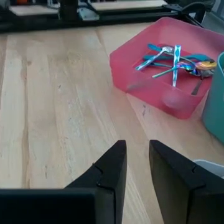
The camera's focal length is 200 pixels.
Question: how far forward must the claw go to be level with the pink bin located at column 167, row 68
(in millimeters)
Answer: The pink bin located at column 167, row 68: 385 millimeters.

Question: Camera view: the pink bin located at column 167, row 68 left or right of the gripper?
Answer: It's right for the pink bin located at column 167, row 68.

